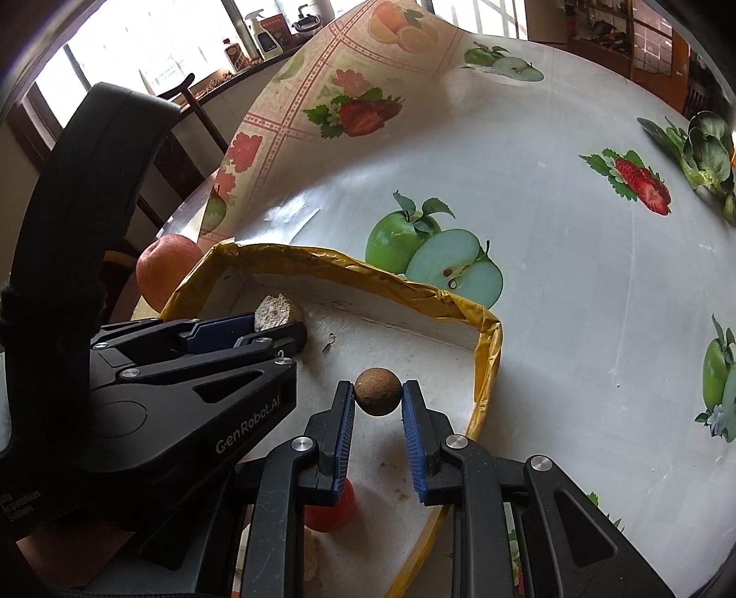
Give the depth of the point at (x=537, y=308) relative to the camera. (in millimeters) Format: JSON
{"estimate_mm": 138}
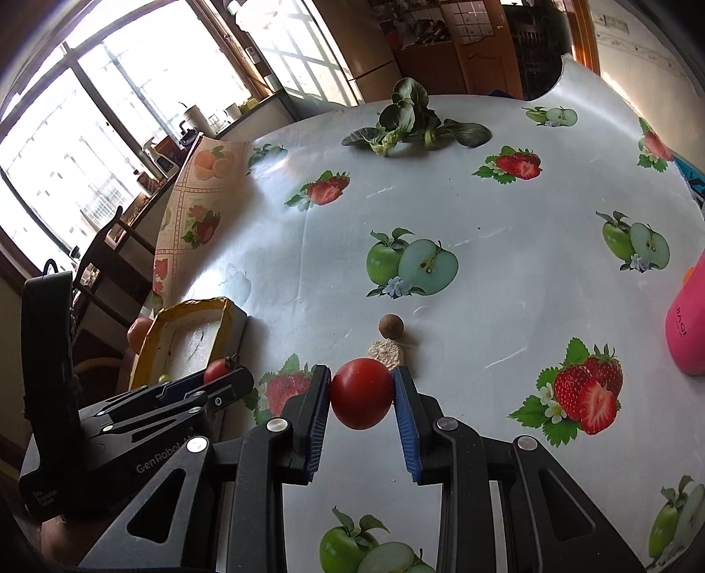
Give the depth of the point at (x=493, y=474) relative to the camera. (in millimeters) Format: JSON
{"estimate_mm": 64}
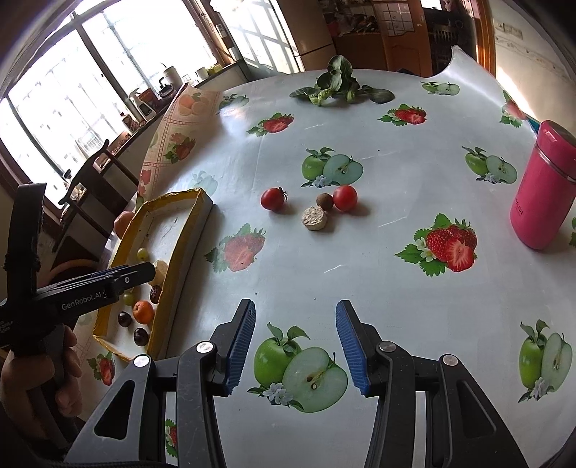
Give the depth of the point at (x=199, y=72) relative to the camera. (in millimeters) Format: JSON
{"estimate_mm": 1116}
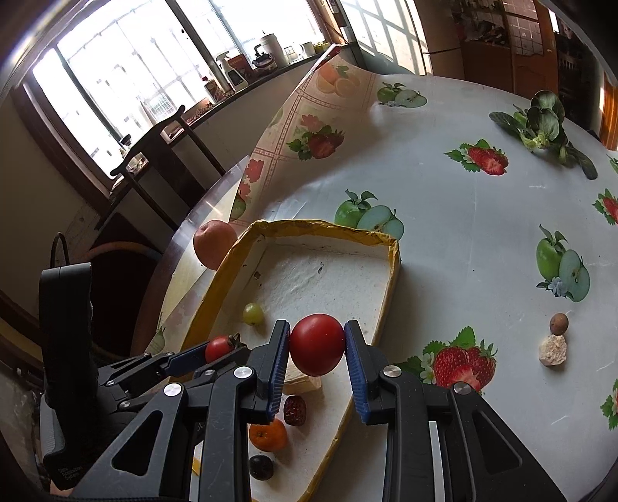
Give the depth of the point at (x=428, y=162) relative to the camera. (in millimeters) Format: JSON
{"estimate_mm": 266}
